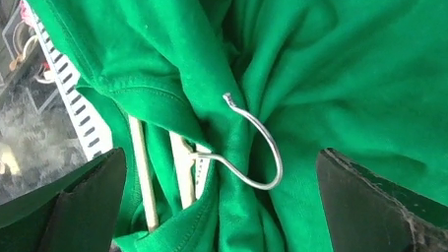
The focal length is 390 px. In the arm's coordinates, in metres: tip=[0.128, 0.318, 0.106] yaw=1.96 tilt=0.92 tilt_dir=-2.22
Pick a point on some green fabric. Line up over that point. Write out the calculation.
Green fabric: pixel (355, 0)
Going straight down, the gripper lands at: (309, 125)
Error right in the image ≈ 0.026 m
Error up in the image ≈ 0.068 m
Image right, in the arm's axes = (cos(yaw), sin(yaw)) = (cos(1.96), sin(1.96)) = (-0.379, 0.925)
Image up, in the arm's axes = (-sin(yaw), cos(yaw)) = (-0.925, -0.379)
Move = error right × image right + error up × image up = 0.026 × (-0.379, 0.925) + 0.068 × (-0.925, -0.379) = (-0.073, -0.002) m
Goal = tip + move = (0.128, 0.318) + (-0.073, -0.002) = (0.055, 0.316) m
Distance to move = √((-0.073)² + (-0.002)²) = 0.073 m
Lined up before moving (within 0.02 m)? 0.073 ≥ 0.02, so no
